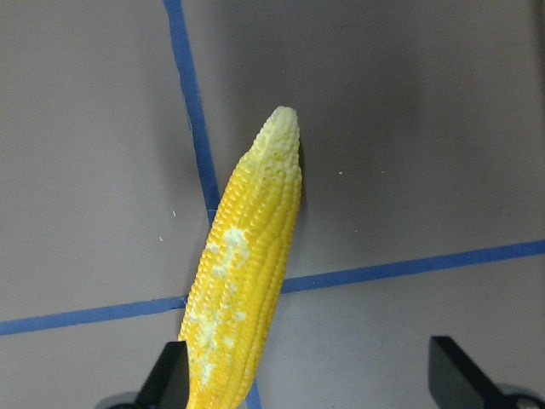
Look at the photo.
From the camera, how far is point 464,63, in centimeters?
23.5 cm
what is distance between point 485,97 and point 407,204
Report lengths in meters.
0.079 m
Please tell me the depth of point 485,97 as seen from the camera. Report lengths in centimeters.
23.9 cm
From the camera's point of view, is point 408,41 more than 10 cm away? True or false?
True
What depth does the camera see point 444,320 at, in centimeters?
27.3 cm
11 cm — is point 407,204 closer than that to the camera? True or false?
False
